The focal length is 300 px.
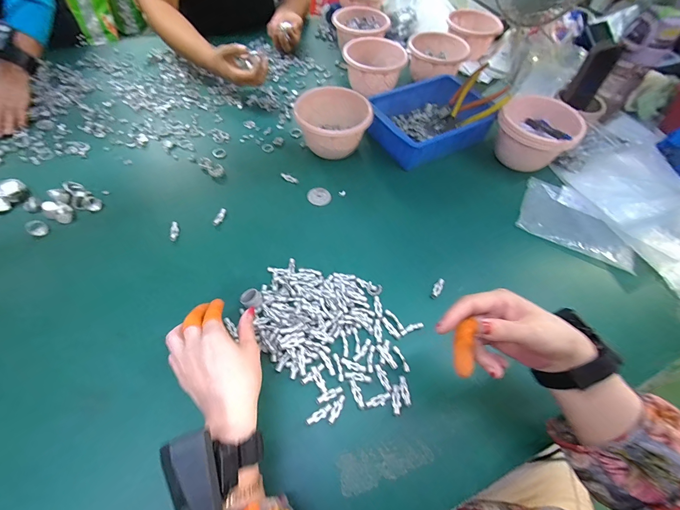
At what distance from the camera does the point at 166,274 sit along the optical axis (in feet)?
1.549

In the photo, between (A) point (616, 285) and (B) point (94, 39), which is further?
(B) point (94, 39)

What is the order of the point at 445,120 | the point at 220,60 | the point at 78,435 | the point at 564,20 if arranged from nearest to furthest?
the point at 78,435 → the point at 220,60 → the point at 445,120 → the point at 564,20

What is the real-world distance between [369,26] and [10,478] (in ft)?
3.661

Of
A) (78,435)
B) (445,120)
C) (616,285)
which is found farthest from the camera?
(445,120)

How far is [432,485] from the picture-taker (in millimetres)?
345

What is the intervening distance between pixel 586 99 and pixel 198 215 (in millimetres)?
838

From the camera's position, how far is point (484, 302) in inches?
11.37

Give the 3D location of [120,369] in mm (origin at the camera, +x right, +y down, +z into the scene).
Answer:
(-284, 148, 392)

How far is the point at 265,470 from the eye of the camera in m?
0.339

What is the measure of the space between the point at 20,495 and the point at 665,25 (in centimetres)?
118.2

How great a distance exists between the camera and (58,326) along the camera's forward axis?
1.357ft

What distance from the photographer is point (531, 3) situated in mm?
700

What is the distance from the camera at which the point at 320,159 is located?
636mm

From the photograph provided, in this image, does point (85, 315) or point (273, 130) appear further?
point (273, 130)

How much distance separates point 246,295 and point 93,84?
0.715 meters

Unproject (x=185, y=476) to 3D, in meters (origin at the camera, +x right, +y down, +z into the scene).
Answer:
(-0.115, 0.164, 0.224)

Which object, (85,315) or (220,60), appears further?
(220,60)

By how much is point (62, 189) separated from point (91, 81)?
378mm

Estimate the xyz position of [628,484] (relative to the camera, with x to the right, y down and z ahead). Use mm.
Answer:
(274, 218, 287)

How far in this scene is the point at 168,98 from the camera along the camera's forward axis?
713 mm

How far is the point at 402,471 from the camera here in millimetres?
349

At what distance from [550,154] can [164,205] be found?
0.728 meters
